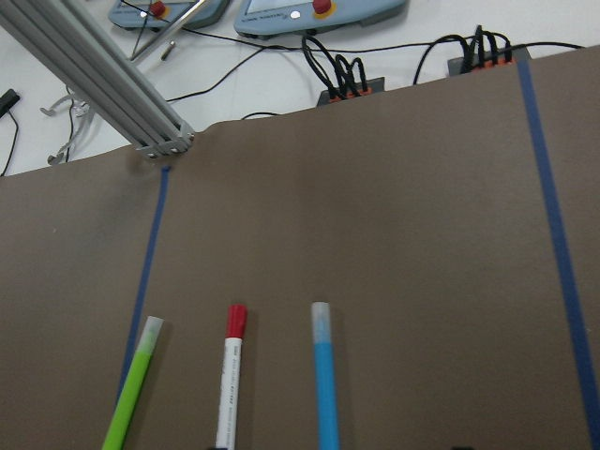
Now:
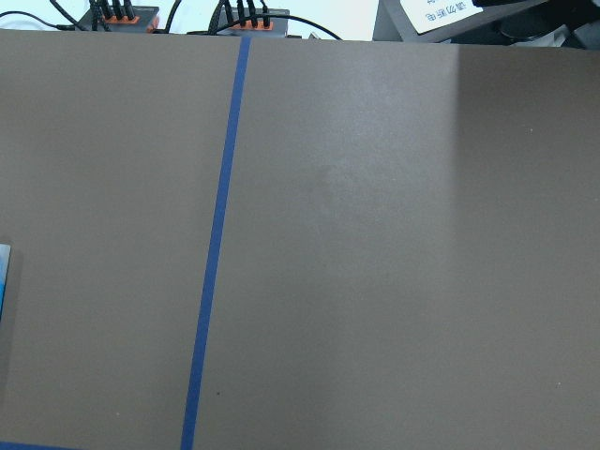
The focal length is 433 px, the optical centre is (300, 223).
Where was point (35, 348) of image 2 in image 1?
[344, 398]
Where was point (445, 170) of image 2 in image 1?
out of view
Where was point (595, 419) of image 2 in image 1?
out of view
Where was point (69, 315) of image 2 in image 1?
[373, 358]
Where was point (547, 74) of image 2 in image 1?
out of view
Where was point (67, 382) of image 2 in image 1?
[390, 434]
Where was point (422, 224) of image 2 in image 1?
out of view
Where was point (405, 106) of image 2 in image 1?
out of view
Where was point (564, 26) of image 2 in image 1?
out of view
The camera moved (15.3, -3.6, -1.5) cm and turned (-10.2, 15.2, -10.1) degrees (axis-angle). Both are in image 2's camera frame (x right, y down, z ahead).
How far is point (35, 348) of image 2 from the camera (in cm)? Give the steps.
In image 1: (344, 398)
Lens distortion: small
Without the rotation = (344, 398) rotated by (10.2, -15.2, 10.1) degrees = (206, 310)
Parallax in x = 206 - 35 = 171 px
Pixels from centre = 206 - 300 = -94 px
Depth = (focal length * move right - pixels from centre * move ahead) / parallax = (433 * 15.3 - (-94) * (-1.5)) / 171 = (6624.9 - 141) / 171 = 6483.9 / 171 = 37.9 cm
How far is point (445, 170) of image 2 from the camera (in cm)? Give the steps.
In image 1: out of view, so can't triangulate
Depth ≈ 40.6 cm
